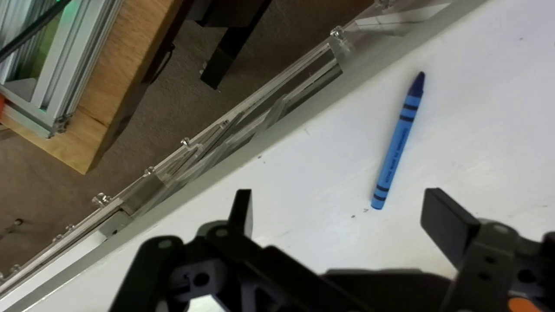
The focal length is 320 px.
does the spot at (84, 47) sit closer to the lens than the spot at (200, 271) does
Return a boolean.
False
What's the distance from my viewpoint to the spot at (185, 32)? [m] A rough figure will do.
1.09 m from the camera.
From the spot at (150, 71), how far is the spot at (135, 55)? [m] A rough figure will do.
Close to 0.06 m.
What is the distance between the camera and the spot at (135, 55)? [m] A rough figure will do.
Estimated at 0.41 m.
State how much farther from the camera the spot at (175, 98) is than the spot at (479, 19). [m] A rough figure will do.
Depth difference is 1.03 m.
